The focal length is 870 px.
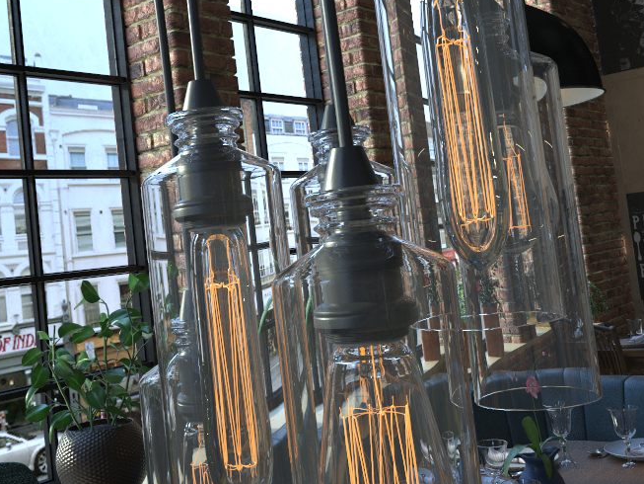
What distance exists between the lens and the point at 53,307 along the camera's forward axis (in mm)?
2783

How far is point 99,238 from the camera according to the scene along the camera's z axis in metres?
2.96

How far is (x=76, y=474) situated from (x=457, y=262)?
229 centimetres

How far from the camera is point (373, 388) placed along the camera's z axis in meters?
0.34

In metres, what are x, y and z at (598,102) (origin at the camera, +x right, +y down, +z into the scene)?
(1.98, -1.01, 6.45)

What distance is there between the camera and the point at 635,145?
21.2 ft

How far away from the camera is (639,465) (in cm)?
306

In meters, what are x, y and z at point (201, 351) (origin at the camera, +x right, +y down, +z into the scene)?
(-0.06, 0.06, 0.44)

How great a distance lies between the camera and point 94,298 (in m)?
2.76

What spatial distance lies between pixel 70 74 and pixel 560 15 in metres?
4.11

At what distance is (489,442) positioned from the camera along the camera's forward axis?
9.15ft

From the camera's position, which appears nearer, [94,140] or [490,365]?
[490,365]

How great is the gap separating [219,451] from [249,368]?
4cm

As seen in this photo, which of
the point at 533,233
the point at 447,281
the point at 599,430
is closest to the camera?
the point at 447,281

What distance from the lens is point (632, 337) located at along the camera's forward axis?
5.50 m

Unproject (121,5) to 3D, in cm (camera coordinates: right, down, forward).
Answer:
(-73, -86, 308)

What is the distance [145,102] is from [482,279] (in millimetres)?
2755

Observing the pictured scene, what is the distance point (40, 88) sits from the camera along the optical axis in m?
2.81

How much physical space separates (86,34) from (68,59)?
14 cm

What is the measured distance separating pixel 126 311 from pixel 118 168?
64cm

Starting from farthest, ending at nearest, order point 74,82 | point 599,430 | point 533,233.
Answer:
1. point 599,430
2. point 74,82
3. point 533,233

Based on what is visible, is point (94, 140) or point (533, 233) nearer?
point (533, 233)

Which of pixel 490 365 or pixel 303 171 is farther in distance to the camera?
pixel 303 171
